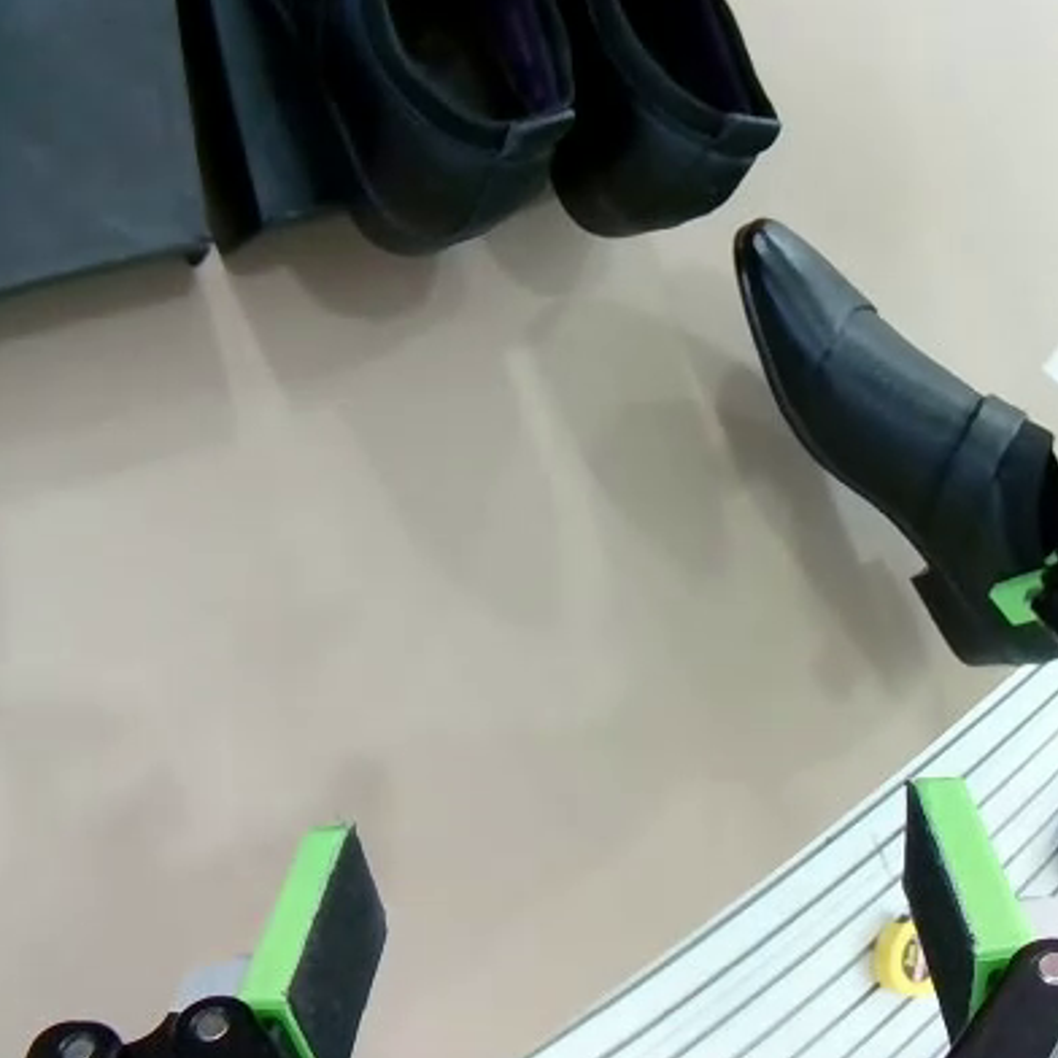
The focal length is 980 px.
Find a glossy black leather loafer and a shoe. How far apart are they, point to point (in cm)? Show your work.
Glossy black leather loafer: at (948, 460), depth ≈ 44.6 cm
Shoe: at (678, 117), depth ≈ 34.2 cm
Offset across the image ≈ 17.8 cm
Depth offset = 44.6 - 34.2 = 10.4 cm
Straight-line distance = √(offset across the image² + depth offset²) = √(17.8² + 10.4²) = 20.6 cm
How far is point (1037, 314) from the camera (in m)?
0.676
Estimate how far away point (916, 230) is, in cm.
62.4
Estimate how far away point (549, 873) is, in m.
0.425
